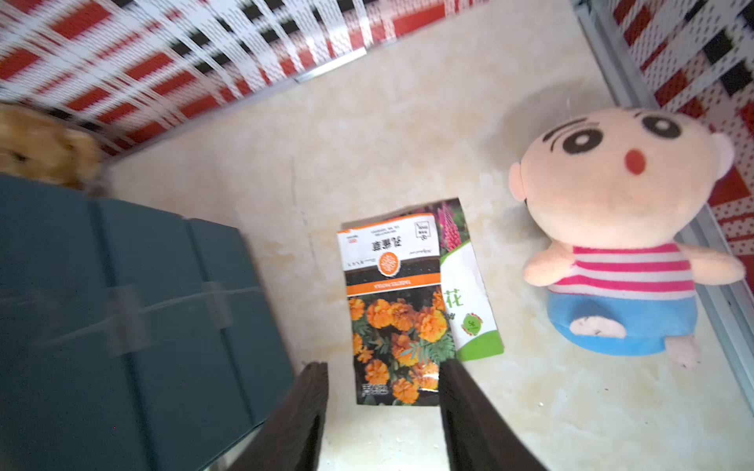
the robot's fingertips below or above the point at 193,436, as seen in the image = above
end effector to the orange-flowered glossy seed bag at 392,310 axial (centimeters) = 15.1
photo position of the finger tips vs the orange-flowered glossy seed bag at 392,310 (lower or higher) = lower
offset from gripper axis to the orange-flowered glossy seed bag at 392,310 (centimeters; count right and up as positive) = [1.2, -10.4]
